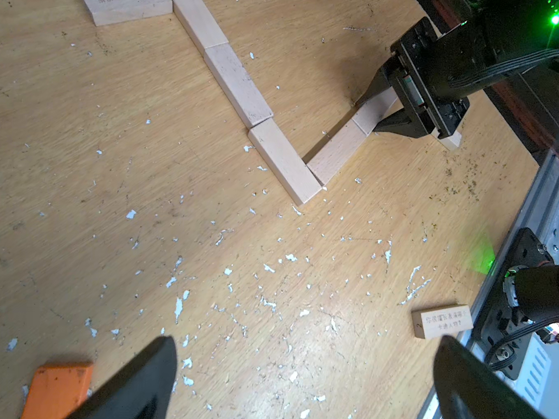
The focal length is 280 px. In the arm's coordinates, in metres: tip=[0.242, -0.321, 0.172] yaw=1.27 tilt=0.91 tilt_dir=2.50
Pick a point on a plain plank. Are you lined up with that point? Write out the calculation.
Plain plank: at (294, 174)
Spot straight below the gripper: (224, 326)
Error right in the image ≈ 0.056 m
Error up in the image ≈ 0.133 m
Image right, in the arm's axes = (cos(yaw), sin(yaw)) = (cos(1.27), sin(1.27)) = (0.296, 0.955)
Image up, in the arm's axes = (-sin(yaw), cos(yaw)) = (-0.955, 0.296)
Move = error right * image right + error up * image up = 0.056 * (0.296, 0.955) + 0.133 * (-0.955, 0.296) = (-0.110, 0.093) m
Target = tip + move = (0.242, -0.321) + (-0.110, 0.093) = (0.132, -0.228) m
Distance to move = sqrt((-0.110)^2 + 0.093^2) = 0.144 m
Lined up (within 0.02 m)? 0.144 >= 0.02, so no
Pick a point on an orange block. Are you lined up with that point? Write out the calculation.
Orange block: at (61, 383)
Spot straight below the gripper: (224, 326)
Error right in the image ≈ -0.101 m
Error up in the image ≈ -0.028 m
Image right, in the arm's axes = (cos(yaw), sin(yaw)) = (cos(1.27), sin(1.27)) = (0.296, 0.955)
Image up, in the arm's axes = (-sin(yaw), cos(yaw)) = (-0.955, 0.296)
Move = error right * image right + error up * image up = -0.101 * (0.296, 0.955) + (-0.028) * (-0.955, 0.296) = (-0.003, -0.105) m
Target = tip + move = (0.242, -0.321) + (-0.003, -0.105) = (0.239, -0.426) m
Distance to move = sqrt((-0.003)^2 + (-0.105)^2) = 0.105 m
Lined up (within 0.02 m)? 0.105 >= 0.02, so no
